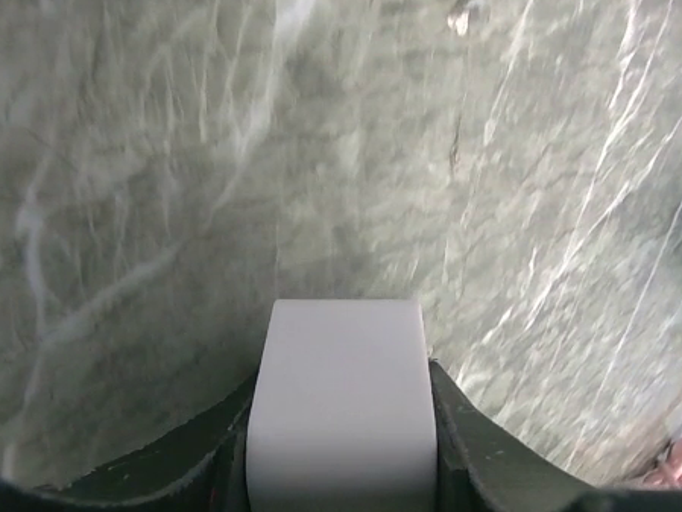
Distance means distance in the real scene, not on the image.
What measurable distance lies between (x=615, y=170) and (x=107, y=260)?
0.667 ft

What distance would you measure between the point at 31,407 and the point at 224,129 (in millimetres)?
65

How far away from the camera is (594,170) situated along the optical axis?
227mm

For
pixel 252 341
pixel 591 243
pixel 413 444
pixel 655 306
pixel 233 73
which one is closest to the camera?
pixel 413 444

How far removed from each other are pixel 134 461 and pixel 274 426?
2.3cm

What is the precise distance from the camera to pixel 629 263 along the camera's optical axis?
28.1 cm

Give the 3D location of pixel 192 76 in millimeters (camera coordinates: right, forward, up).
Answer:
(-27, 115, 33)

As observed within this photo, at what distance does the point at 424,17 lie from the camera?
147 mm

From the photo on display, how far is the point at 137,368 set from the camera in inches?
4.96

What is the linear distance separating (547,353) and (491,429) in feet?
0.566

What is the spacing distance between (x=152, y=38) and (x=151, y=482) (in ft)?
0.245

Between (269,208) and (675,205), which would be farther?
(675,205)

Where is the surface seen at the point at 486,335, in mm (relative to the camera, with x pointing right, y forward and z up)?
(54, 215, -29)

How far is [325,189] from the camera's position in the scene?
0.144m

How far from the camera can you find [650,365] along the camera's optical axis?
361 millimetres

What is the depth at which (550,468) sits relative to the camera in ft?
0.261

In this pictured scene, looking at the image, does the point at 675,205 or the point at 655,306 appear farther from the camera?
the point at 655,306

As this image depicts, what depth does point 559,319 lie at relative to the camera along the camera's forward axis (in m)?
0.250

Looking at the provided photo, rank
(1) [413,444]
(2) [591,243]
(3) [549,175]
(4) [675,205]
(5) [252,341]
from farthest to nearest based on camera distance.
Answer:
(4) [675,205] > (2) [591,243] > (3) [549,175] > (5) [252,341] > (1) [413,444]

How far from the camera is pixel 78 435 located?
122 millimetres

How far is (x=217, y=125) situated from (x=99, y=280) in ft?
0.123

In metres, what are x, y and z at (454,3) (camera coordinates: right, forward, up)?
(0.029, 0.151, 0.063)

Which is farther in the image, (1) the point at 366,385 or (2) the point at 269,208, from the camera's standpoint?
(2) the point at 269,208
